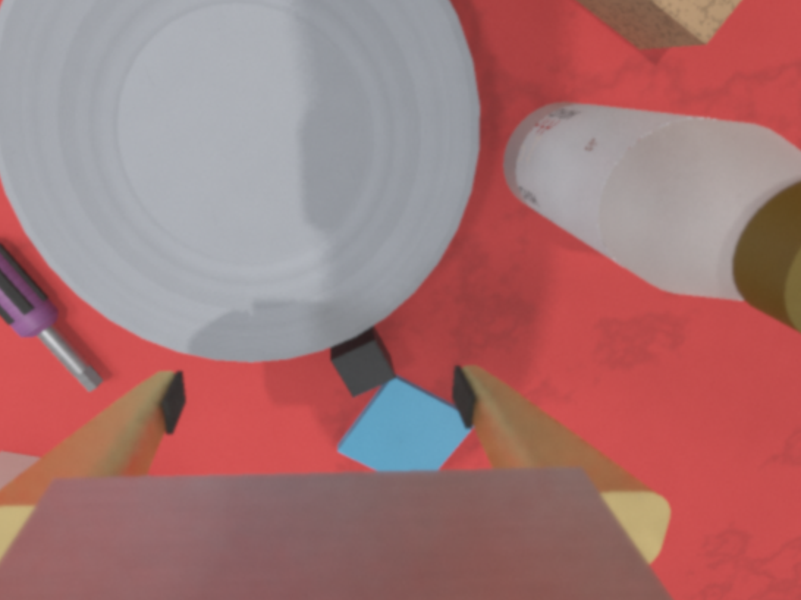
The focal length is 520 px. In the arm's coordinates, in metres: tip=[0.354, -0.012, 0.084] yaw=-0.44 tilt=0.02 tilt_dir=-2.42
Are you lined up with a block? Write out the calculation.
Block: pixel (363, 363)
Where the gripper would land: (319, 278)
Offset right in the image: about 0.018 m
Offset up in the image: about -0.034 m
Image right, in the arm's axes = (cos(yaw), sin(yaw)) = (cos(-0.44), sin(-0.44)) = (0.905, -0.426)
Image up, in the arm's axes = (-sin(yaw), cos(yaw)) = (0.426, 0.905)
Move = offset right * image right + offset up * image up = 0.018 * (0.905, -0.426) + (-0.034) * (0.426, 0.905) = (0.002, -0.038) m
New position = tip + move = (0.354, -0.012) + (0.002, -0.038) = (0.356, -0.050) m
Distance to move = sqrt(0.002^2 + (-0.038)^2) = 0.038 m
Lined up (within 0.02 m)? 0.038 >= 0.02, so no
